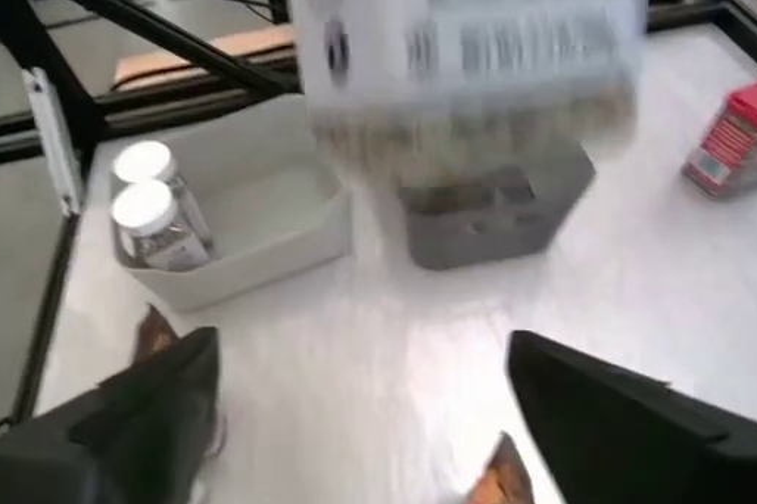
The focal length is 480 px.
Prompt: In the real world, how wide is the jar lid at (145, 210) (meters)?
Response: about 0.04m

